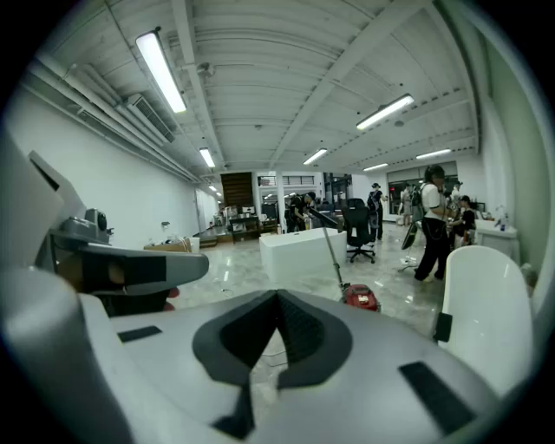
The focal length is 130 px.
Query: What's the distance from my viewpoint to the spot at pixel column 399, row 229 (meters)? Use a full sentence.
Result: The distance from the camera to the spot at pixel column 399, row 229 comes out to 3.91 meters.
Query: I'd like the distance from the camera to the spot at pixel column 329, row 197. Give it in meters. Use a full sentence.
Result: The camera sees the spot at pixel column 329, row 197 at a depth of 5.42 meters.
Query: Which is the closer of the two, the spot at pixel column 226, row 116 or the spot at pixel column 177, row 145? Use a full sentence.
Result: Comparing the spot at pixel column 226, row 116 with the spot at pixel column 177, row 145, the nearer to the camera is the spot at pixel column 226, row 116.
